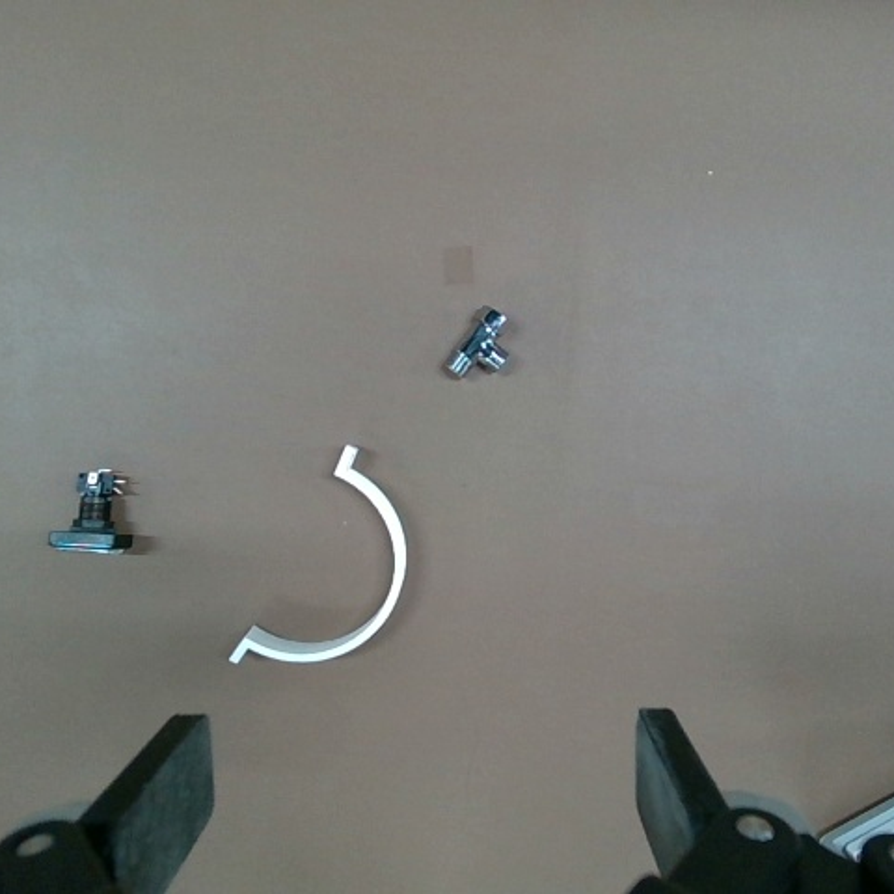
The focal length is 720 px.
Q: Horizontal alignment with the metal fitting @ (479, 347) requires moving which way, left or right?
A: right
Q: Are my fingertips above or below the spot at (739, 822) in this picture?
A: above
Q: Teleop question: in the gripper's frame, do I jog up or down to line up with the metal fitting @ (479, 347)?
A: up
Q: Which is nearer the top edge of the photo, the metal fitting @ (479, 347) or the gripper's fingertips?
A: the metal fitting @ (479, 347)
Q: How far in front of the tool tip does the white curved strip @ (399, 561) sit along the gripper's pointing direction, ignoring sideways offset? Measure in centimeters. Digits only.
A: 41.0
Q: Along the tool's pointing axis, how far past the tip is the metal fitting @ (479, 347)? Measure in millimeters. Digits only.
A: 411
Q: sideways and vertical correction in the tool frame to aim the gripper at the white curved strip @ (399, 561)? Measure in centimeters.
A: left by 4.9 and down by 5.9
